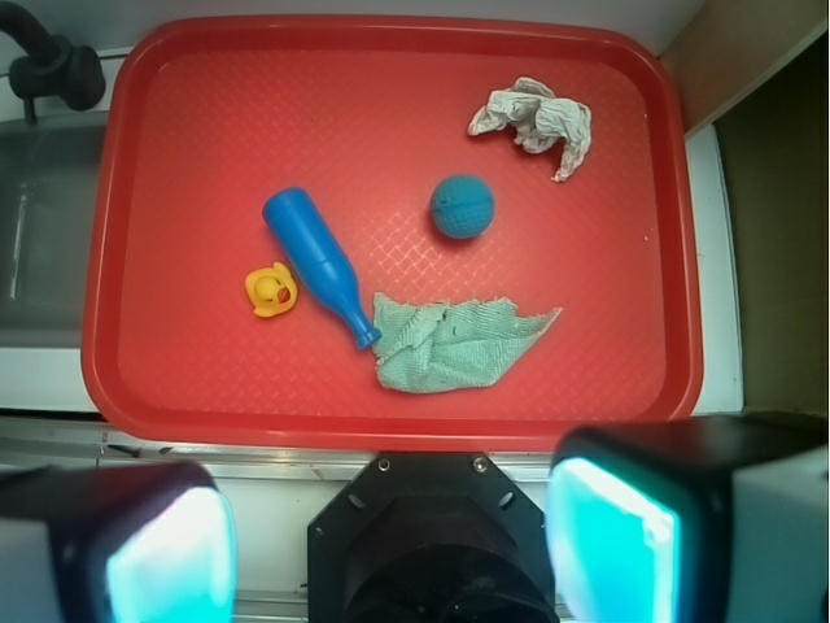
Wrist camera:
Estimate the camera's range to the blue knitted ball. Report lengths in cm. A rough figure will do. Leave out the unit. 27
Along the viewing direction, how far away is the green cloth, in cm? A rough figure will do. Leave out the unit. 28
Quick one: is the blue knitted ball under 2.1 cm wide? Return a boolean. false
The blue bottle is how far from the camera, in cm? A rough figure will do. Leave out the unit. 27
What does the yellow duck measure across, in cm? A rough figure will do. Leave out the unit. 3
